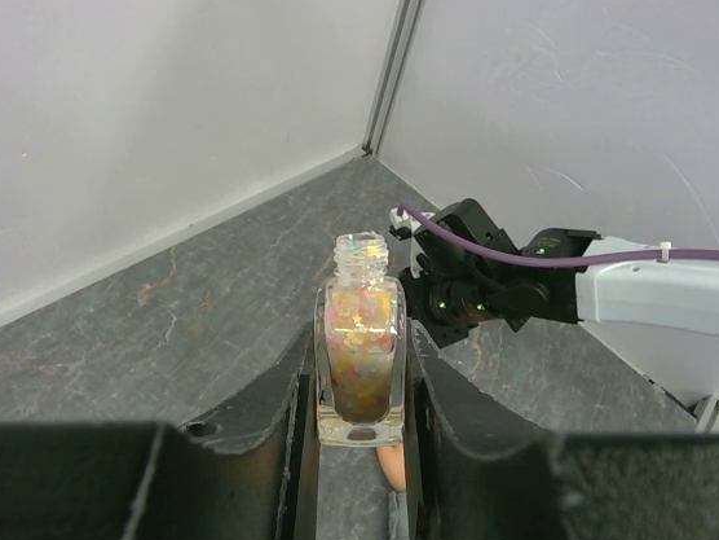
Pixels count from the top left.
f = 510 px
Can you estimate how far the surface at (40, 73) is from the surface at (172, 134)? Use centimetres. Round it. 18cm
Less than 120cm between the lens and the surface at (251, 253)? yes
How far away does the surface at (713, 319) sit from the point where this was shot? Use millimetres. 360mm
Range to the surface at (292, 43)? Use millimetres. 699mm
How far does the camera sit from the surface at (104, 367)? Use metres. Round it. 0.61m
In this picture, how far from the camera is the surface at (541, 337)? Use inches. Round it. 30in
